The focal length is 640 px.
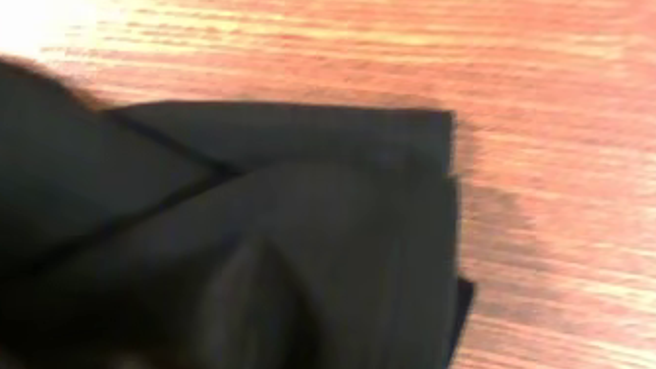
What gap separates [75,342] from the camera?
9.39 inches

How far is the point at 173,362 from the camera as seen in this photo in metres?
0.234

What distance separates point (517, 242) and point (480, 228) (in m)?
0.013

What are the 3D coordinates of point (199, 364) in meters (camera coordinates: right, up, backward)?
(-0.048, -0.068, -0.233)

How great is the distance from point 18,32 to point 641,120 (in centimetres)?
22.9

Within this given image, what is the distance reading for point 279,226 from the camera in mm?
232

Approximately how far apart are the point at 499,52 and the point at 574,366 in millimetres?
113

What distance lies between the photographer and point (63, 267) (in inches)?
9.34

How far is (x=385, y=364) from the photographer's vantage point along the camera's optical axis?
235 millimetres

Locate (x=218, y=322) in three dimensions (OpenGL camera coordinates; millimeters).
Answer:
(-41, -51, -232)

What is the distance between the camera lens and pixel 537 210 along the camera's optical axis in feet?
0.772

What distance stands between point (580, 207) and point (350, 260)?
0.079 metres

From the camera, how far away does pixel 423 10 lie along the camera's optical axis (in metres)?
0.233

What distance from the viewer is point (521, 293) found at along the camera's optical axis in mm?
237

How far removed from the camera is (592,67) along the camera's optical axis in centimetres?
23.2

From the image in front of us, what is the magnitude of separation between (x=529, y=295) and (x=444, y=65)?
86mm

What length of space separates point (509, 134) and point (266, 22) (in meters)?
0.094

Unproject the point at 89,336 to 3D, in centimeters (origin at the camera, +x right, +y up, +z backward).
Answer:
(-9.4, -6.0, -23.8)
